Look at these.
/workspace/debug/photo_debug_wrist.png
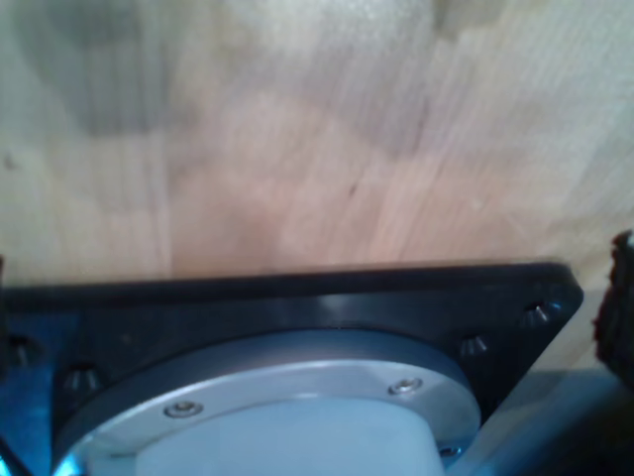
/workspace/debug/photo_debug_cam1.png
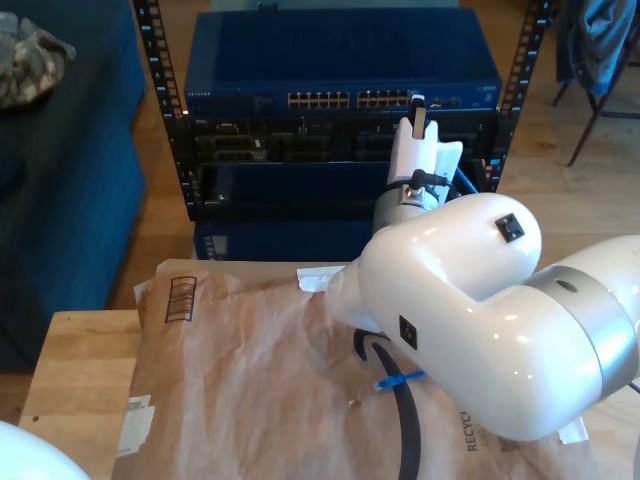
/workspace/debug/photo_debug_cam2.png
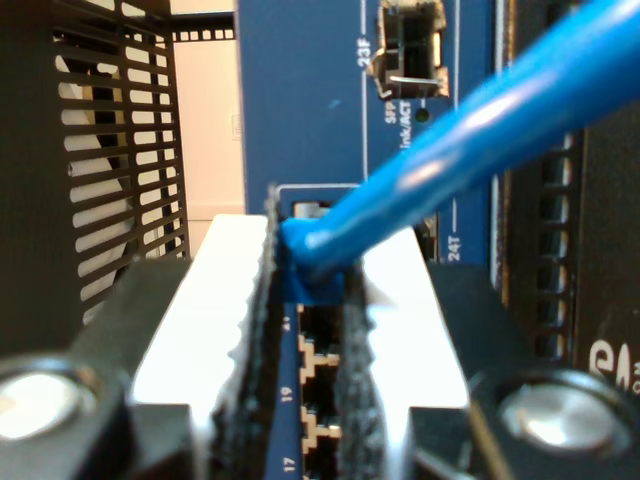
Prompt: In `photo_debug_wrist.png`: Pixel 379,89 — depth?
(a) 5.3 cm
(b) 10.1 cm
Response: b

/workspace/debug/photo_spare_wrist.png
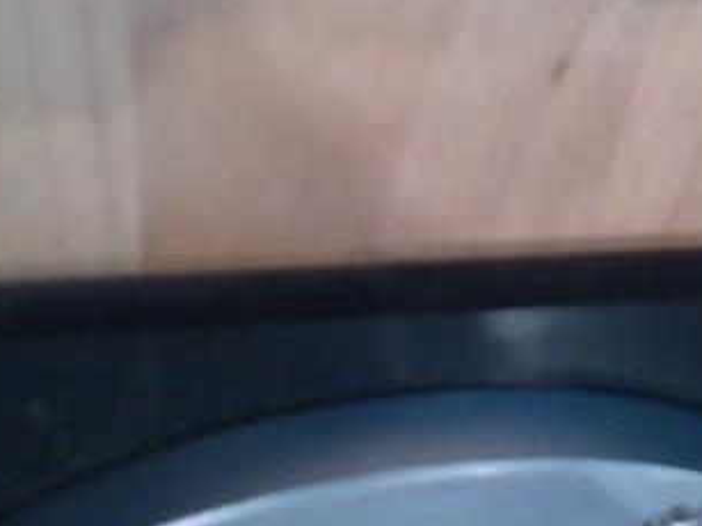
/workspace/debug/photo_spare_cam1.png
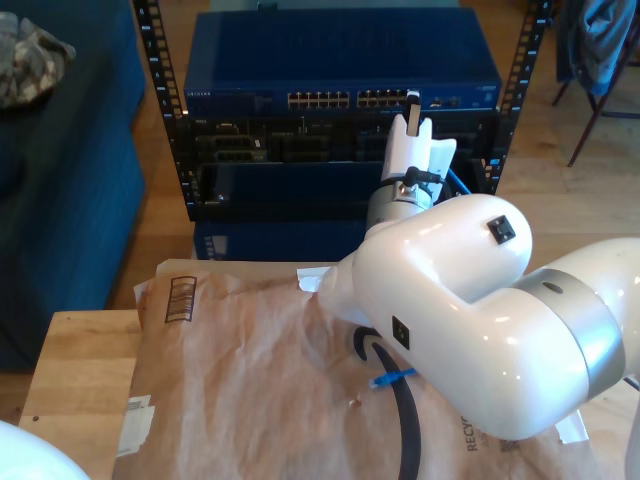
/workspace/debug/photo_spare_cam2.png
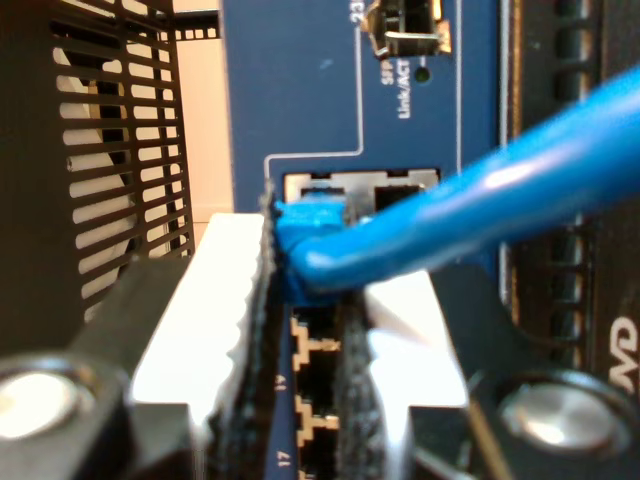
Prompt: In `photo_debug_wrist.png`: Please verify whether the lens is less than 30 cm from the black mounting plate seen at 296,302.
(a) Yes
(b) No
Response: a

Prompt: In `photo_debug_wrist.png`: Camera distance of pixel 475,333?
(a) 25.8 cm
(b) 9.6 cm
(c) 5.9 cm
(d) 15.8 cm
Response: d

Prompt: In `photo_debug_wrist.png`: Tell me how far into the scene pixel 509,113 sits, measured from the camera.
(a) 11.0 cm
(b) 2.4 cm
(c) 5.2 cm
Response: a

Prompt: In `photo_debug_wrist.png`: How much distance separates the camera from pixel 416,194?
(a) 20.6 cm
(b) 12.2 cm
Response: b

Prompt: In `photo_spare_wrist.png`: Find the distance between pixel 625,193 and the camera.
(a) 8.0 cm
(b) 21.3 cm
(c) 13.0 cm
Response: c

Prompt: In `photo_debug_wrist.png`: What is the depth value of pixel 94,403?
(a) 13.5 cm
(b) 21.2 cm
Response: a

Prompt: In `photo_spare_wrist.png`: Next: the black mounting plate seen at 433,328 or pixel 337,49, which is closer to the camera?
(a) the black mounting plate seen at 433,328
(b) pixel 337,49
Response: b

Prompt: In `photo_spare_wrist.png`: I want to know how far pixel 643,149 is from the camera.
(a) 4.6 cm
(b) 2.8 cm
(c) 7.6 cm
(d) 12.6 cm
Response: d

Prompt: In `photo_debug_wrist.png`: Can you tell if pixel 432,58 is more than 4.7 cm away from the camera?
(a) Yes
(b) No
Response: a

